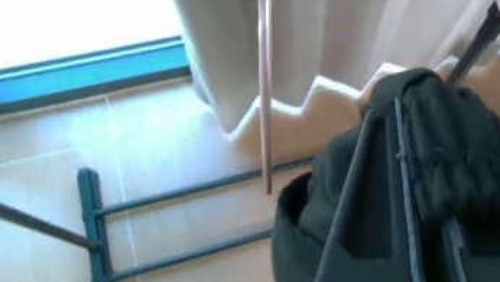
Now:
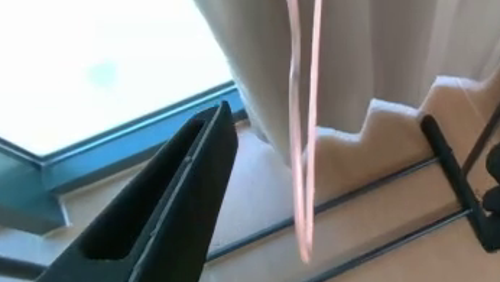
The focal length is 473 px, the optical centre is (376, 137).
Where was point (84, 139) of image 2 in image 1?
[15, 66]
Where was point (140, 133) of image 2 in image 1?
[79, 70]
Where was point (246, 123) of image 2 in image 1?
[188, 80]
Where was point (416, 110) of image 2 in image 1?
[358, 92]
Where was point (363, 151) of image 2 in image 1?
[301, 125]
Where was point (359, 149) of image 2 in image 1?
[297, 123]
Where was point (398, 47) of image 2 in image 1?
[349, 32]
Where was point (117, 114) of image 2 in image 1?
[55, 47]
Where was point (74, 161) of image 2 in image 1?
out of view
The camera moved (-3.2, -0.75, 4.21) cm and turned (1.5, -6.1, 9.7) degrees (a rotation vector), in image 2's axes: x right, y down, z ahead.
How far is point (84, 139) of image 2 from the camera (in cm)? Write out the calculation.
In image 1: (15, 66)
Lens distortion: small
Corrected for the turn = (15, 66) rotated by (-1.5, 6.1, -9.7) degrees = (84, 136)
Disparity in y = 136 - 139 = -3 px, too small to triangulate
Estimated depth: about 124.7 cm
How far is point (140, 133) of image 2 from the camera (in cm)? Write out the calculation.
In image 1: (79, 70)
Lens distortion: small
Corrected for the turn = (79, 70) rotated by (-1.5, 6.1, -9.7) degrees = (140, 130)
Disparity in y = 130 - 133 = -3 px, too small to triangulate
Estimated depth: about 125.5 cm
